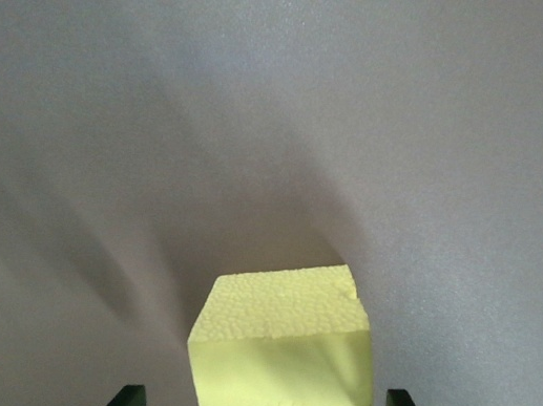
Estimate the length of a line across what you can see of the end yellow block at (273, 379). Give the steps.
Real span ≈ 5.8 cm
Opposite edges: (195, 386), (371, 372)
Span in the image = √((371 − 195)² + (386 − 372)²) = 177 px
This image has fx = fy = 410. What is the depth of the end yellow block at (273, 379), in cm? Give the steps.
Distance from the camera = focal length × real span / span in the image = 410 × 5.8 / 177 = 13.4 cm
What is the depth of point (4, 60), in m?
0.160
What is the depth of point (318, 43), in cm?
15.6
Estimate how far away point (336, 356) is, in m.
0.130
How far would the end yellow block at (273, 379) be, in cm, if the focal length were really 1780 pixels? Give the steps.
Distance from the camera = focal length × real span / span in the image = 1780 × 5.8 / 177 = 58.3 cm
